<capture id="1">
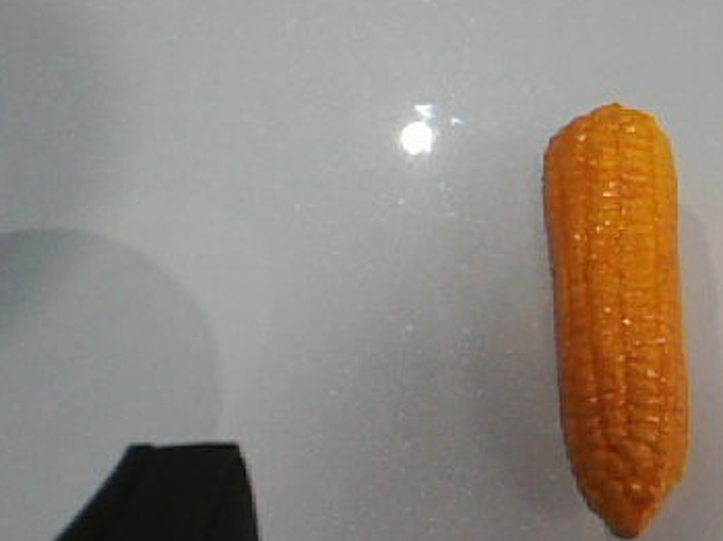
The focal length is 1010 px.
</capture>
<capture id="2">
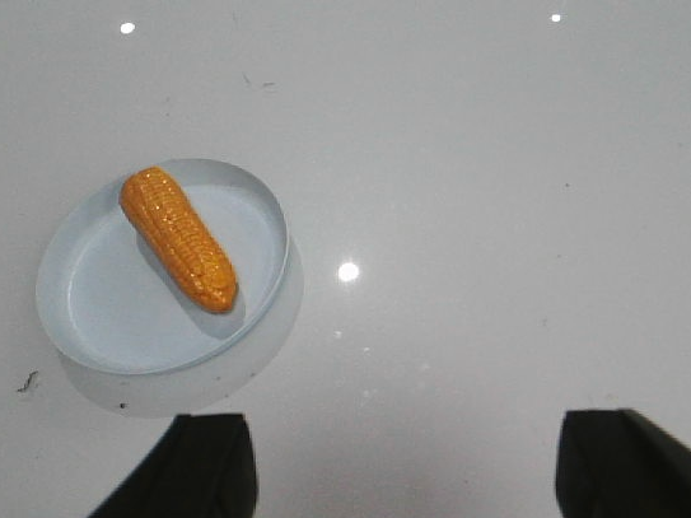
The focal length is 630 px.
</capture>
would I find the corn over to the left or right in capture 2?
left
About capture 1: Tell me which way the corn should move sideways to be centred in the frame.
left
